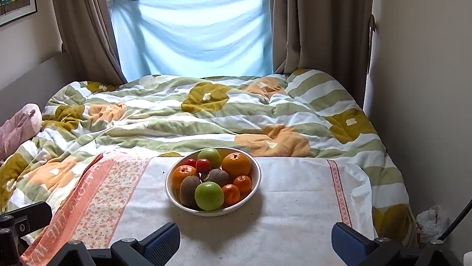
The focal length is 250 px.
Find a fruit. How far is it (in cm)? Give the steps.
Position in the image: (213, 178)
Edge pixels: (208, 173), (230, 180)
Span in pixels = sqrt((230 - 208)**2 + (180 - 173)**2) = 23 px
Physical span ~ 4.5 cm
Distance from the camera = focal length * physical span / span in pixels = 250 * 4.5 / 23 = 48.9 cm
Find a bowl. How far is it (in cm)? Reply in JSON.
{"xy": [255, 180], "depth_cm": 51.5}
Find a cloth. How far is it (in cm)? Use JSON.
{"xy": [284, 228], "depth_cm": 44.9}
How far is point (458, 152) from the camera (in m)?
0.643
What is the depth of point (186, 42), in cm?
157.4
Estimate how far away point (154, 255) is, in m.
0.101
